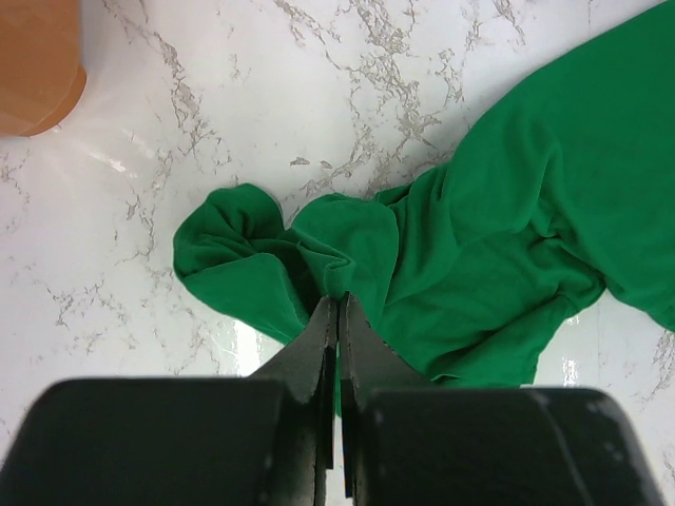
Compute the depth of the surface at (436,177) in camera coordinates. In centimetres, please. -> 29.5
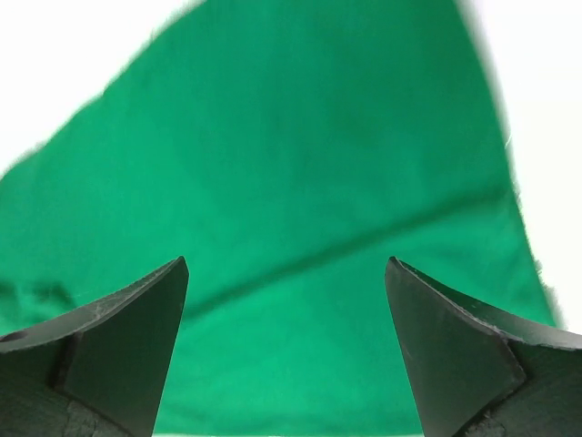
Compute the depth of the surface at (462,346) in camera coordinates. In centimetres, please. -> 8.5
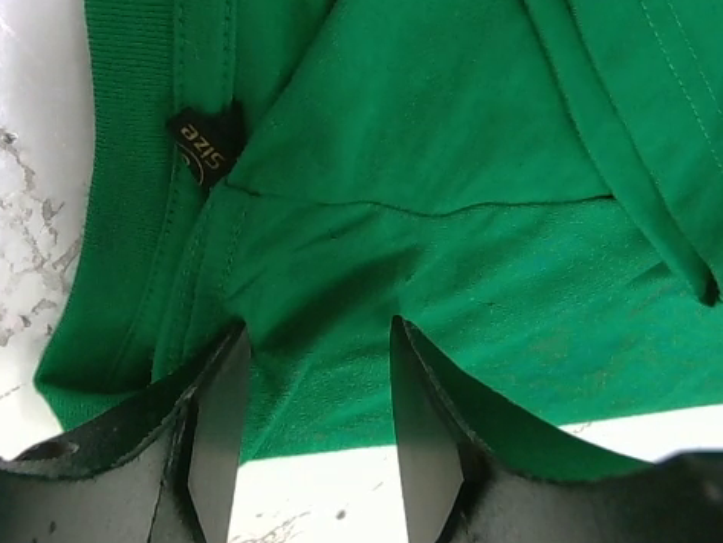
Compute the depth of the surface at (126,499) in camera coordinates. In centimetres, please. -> 5.9
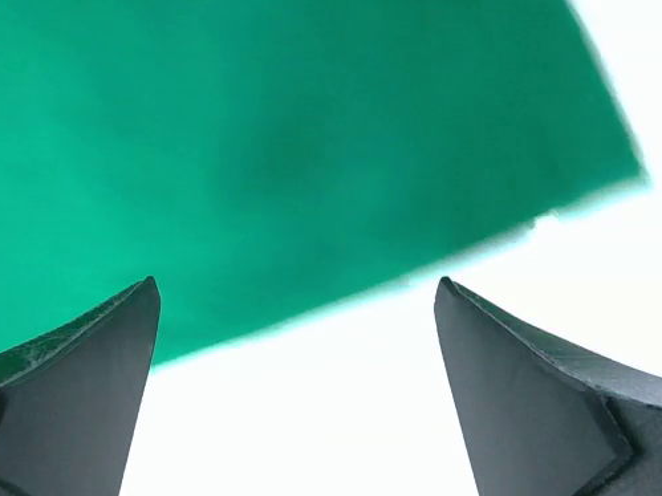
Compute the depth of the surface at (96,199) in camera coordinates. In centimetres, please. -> 16.9
